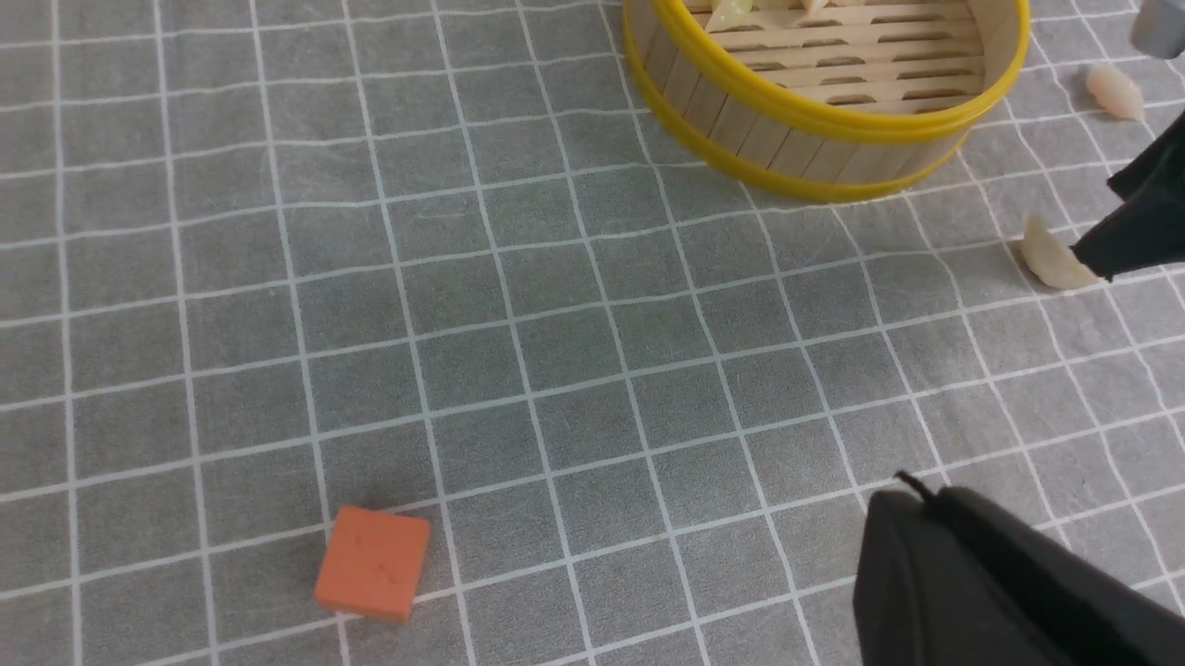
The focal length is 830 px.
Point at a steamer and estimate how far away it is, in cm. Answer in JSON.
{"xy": [815, 119], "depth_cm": 41.1}
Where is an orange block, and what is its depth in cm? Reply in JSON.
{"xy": [372, 561], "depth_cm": 31.7}
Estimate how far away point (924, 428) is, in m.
0.43
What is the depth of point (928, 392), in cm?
44.1
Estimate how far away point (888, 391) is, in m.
0.44
